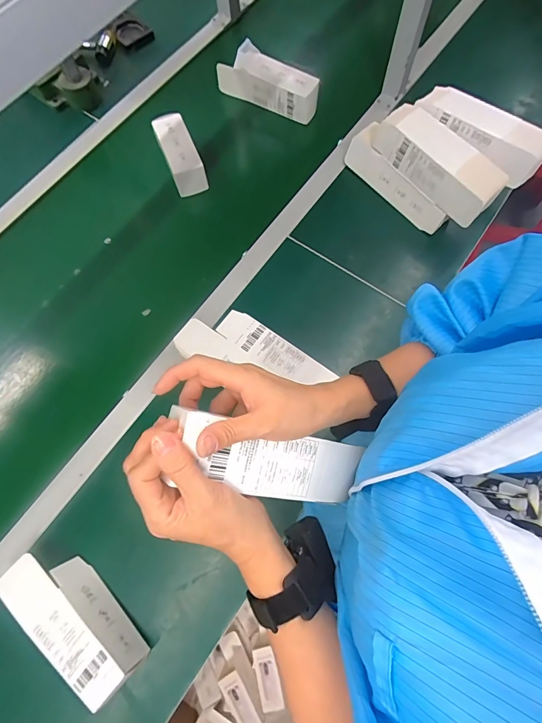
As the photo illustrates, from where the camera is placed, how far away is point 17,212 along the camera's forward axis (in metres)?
0.796

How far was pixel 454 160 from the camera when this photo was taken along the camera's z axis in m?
0.608

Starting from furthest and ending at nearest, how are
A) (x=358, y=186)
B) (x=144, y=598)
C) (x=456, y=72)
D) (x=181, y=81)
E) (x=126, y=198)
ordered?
(x=456, y=72), (x=126, y=198), (x=181, y=81), (x=358, y=186), (x=144, y=598)

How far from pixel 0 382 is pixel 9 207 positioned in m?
0.390

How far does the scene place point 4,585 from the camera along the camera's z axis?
1.618ft

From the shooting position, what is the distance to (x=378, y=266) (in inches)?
26.75

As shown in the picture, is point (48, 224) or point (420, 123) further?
point (48, 224)

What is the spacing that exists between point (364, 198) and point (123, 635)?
818 millimetres

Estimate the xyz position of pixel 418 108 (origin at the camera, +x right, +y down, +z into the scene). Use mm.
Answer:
(259, -440, 647)

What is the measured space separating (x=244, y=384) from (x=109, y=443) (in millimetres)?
397

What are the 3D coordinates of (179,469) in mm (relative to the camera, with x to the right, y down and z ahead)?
(-64, 76, 259)

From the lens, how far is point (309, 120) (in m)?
0.798

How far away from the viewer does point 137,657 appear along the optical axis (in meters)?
0.468

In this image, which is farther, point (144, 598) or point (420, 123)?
point (420, 123)

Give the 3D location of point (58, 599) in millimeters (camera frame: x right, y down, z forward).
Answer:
(-274, 309, 480)

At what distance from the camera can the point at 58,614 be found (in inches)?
18.69

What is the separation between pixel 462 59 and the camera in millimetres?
1032

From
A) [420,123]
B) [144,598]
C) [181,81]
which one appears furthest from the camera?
[181,81]

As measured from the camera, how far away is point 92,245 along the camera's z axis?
909mm

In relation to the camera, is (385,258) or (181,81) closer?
(385,258)

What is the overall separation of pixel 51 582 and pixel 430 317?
567mm

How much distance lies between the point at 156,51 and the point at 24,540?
3.495ft

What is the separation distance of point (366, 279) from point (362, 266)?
0.027 metres
